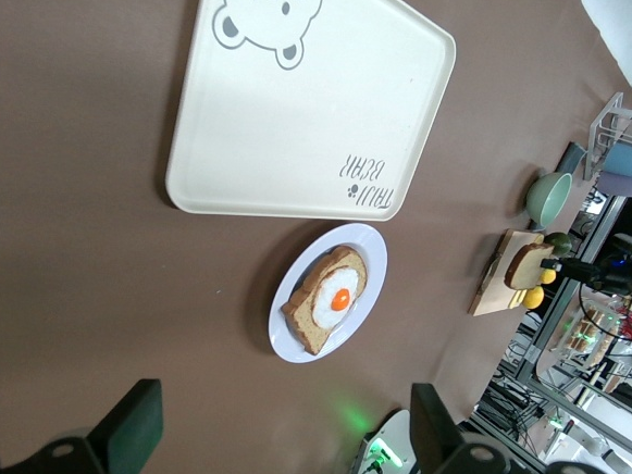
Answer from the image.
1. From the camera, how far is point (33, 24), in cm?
28.4 cm
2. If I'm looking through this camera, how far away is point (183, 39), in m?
0.352 m
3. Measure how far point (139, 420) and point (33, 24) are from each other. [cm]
28.8 cm
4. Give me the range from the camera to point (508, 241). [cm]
101.8 cm
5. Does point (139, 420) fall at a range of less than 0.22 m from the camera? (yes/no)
yes
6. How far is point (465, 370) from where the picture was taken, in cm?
125.9 cm
